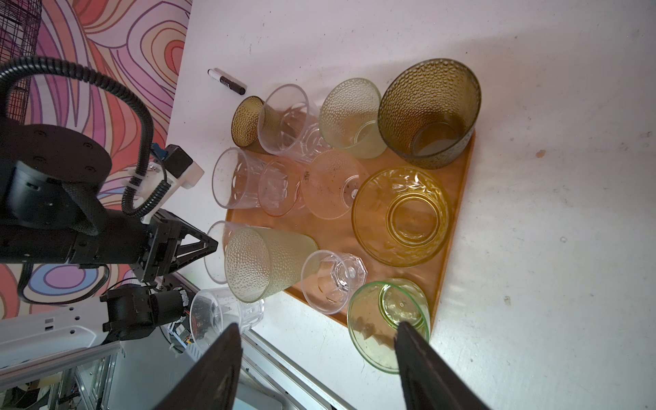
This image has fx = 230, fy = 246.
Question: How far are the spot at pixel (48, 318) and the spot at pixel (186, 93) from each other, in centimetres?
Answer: About 52.4 cm.

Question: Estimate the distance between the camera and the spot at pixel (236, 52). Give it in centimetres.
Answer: About 51.0 cm.

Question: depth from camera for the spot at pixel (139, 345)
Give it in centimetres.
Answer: About 62.2 cm.

